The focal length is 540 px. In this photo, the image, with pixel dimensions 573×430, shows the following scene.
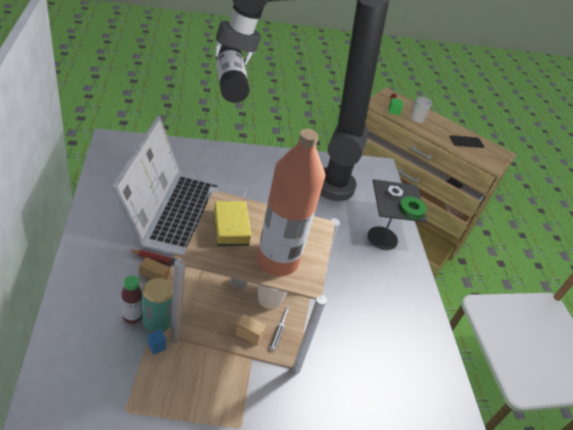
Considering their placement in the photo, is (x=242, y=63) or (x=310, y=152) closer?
(x=310, y=152)

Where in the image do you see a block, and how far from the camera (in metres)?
[157, 341], 1.158 metres

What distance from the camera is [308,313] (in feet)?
4.365

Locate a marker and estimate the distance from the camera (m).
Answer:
(154, 256), 1.358 m

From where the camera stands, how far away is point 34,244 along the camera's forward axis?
4.894 ft

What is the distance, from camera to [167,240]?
1406mm

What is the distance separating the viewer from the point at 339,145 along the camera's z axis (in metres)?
1.529

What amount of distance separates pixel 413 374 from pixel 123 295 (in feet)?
2.253

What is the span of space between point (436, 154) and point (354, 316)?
130.9cm

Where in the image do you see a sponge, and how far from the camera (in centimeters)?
[232, 224], 109.2 centimeters

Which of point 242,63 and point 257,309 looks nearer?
point 257,309

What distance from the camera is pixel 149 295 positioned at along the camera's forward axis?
45.03 inches

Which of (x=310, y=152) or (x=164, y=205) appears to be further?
(x=164, y=205)

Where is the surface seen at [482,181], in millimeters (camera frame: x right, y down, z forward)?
(873, -150, 2357)

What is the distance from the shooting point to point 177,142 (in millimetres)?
1724

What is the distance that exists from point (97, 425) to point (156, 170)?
0.664 meters

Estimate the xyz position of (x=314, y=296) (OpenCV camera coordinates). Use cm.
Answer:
(5.5, 15.7, 103.6)

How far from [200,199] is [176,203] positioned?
7.0cm

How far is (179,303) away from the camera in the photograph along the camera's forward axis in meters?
1.111

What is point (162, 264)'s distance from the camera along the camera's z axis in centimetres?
132.2
